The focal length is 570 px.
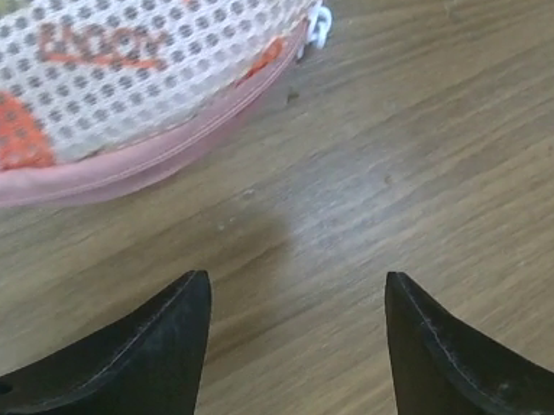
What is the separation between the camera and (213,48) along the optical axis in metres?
0.106

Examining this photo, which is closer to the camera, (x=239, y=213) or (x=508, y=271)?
(x=239, y=213)

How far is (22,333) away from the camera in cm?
17.7

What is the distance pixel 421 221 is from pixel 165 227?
9.1 centimetres

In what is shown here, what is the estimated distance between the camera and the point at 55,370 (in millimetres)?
86

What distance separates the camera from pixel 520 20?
20.8 cm

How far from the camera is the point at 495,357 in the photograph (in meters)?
0.087

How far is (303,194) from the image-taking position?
194mm

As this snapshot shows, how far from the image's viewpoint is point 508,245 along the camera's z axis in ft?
0.708

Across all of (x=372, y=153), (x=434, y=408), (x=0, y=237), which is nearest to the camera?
(x=434, y=408)

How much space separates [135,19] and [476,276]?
16.3 cm

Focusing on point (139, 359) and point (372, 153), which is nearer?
point (139, 359)

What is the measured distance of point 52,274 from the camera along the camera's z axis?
0.581ft

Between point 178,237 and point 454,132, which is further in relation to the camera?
point 454,132

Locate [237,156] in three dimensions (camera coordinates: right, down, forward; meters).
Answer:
(-0.012, -0.016, 0.188)

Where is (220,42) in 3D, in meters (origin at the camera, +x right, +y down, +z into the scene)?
(-0.010, -0.030, 0.106)

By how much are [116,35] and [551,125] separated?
177mm

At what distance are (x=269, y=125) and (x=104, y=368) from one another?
117 millimetres

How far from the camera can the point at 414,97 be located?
0.658ft

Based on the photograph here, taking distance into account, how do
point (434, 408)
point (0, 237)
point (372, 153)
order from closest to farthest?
point (434, 408) → point (0, 237) → point (372, 153)

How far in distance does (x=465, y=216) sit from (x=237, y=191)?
87mm

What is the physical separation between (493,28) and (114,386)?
0.186m

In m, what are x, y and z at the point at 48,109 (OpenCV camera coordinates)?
(-0.040, -0.017, 0.104)
